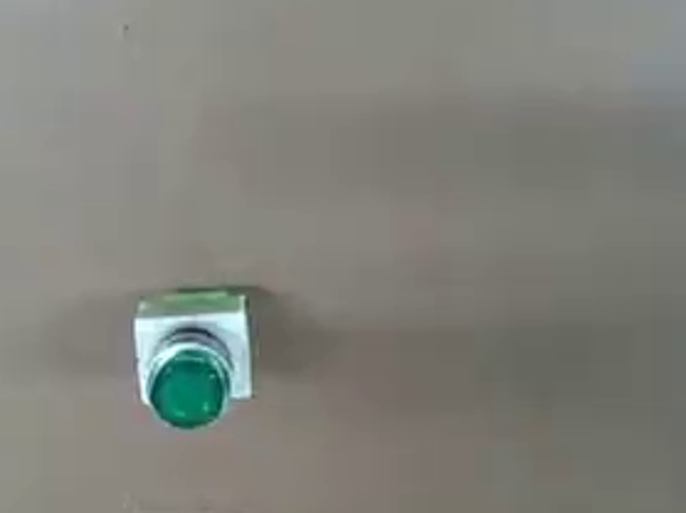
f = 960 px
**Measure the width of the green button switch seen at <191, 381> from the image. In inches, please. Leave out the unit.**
0.9

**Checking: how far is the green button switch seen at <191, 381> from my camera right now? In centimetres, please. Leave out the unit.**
28.6

